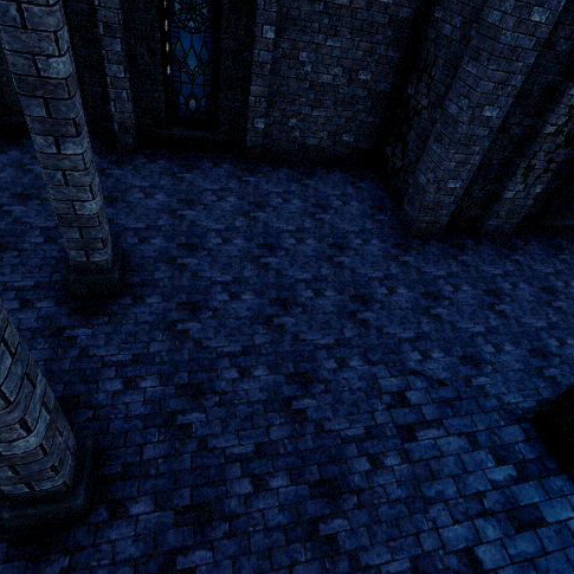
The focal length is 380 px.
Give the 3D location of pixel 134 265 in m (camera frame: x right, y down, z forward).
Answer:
(-2.60, -0.37, 6.66)

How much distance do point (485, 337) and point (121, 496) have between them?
6.09m

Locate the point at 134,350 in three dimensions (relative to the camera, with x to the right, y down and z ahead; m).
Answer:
(-2.13, 0.90, 5.48)

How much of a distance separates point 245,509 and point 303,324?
9.26 feet

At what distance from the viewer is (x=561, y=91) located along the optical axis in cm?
679

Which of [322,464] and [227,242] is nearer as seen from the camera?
[322,464]

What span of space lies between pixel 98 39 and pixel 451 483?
10.0 metres

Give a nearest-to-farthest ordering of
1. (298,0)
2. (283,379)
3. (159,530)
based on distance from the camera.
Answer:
(159,530), (283,379), (298,0)

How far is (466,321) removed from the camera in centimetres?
693

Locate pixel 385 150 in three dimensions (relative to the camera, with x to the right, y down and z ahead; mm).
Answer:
(2695, -3700, 10107)

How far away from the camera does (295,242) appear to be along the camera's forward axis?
783 cm

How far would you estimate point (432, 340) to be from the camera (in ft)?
21.2

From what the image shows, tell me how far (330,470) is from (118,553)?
2.37 meters

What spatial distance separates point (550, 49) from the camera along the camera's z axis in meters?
6.34

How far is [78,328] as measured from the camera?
561cm

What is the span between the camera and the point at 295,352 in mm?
5872

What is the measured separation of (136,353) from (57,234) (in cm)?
304

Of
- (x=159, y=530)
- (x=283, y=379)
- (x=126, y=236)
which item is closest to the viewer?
(x=159, y=530)

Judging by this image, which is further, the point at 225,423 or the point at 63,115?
the point at 225,423

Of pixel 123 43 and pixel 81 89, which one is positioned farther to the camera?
pixel 81 89

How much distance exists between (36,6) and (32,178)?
5.33m

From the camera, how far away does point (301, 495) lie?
14.6 feet

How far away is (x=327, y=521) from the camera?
4292 mm
